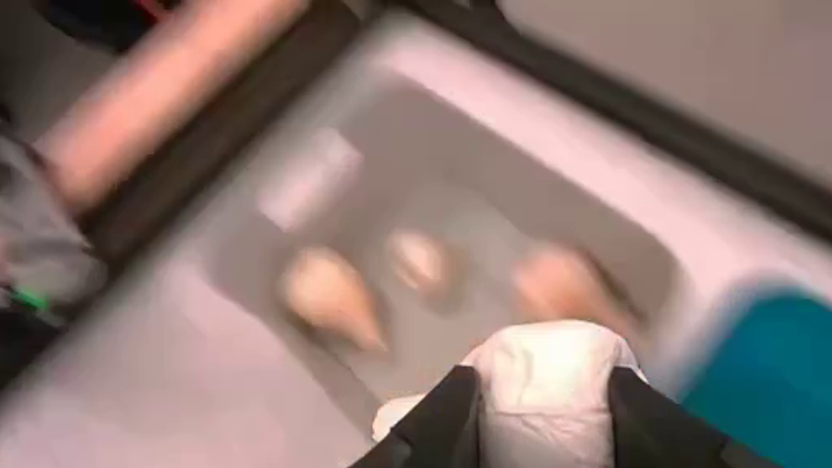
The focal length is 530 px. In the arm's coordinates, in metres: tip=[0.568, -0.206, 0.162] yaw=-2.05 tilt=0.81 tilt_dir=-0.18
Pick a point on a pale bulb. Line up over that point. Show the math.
Pale bulb: at (544, 406)
Going straight down, the gripper lands at: (547, 386)
Offset right in the image ~ 0.001 m
Offset up in the image ~ -0.007 m
Image right, in the arm's axes = (cos(yaw), sin(yaw)) = (cos(-2.05), sin(-2.05)) = (-0.461, -0.887)
Image up, in the arm's axes = (-sin(yaw), cos(yaw)) = (0.887, -0.461)
Move = offset right * image right + offset up * image up = 0.001 * (-0.461, -0.887) + (-0.007) * (0.887, -0.461) = (-0.007, 0.002) m
Target = tip + move = (0.568, -0.206) + (-0.007, 0.002) = (0.561, -0.204) m
Length of the move = sqrt((-0.007)**2 + 0.002**2) = 0.007 m
Lined up to begin with (within 0.02 m)? 0.007 < 0.02, so yes
